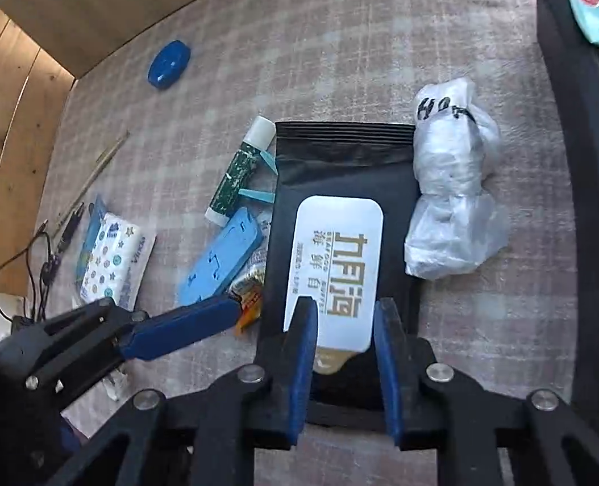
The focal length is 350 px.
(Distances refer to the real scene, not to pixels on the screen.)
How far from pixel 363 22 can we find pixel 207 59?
0.455 ft

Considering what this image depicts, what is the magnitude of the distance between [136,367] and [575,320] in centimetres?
28.9

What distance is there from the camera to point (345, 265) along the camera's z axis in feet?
0.508

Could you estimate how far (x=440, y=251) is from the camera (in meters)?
0.124

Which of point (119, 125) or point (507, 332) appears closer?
point (507, 332)

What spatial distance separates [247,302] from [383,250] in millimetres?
79

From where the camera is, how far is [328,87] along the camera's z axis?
19.2 centimetres

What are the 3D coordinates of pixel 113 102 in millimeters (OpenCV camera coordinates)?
(-221, -155, 341)

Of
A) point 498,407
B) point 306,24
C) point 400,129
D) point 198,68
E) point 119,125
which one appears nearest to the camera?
point 498,407

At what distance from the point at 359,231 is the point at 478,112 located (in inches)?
2.92

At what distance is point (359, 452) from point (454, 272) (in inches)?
4.07

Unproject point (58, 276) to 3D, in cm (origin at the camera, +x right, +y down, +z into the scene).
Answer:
(-29.5, 4.6, 35.2)

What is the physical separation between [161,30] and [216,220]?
0.272m

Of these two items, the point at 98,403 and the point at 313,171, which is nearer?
the point at 313,171

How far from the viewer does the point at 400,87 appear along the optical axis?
168mm

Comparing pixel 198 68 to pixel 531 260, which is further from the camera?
pixel 198 68

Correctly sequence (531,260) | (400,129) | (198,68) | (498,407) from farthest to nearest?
(198,68)
(400,129)
(531,260)
(498,407)

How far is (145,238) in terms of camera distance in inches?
9.46

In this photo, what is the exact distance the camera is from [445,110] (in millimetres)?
126

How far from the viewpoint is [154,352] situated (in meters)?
0.145

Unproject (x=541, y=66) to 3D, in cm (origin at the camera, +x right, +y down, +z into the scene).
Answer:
(12.1, -8.9, 12.9)

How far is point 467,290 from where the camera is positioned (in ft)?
0.456

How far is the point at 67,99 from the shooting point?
0.455 m
